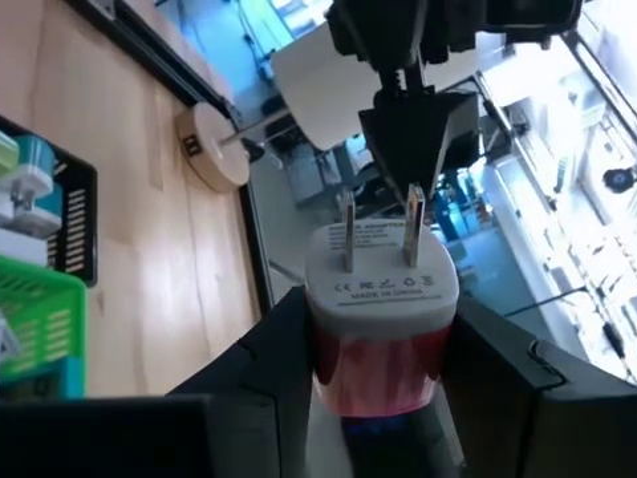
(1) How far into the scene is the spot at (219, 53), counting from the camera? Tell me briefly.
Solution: Roughly 3.33m from the viewpoint.
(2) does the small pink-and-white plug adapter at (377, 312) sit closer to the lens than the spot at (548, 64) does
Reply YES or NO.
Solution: YES.
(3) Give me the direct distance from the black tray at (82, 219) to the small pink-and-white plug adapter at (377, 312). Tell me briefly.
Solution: Roughly 0.34m.
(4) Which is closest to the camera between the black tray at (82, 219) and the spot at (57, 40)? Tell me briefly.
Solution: The black tray at (82, 219) is in front.
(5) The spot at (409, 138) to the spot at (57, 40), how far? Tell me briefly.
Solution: ~0.46m
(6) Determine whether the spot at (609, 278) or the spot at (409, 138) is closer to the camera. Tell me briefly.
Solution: That would be the spot at (409, 138).
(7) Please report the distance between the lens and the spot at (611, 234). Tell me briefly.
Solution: The depth is 3.84m.
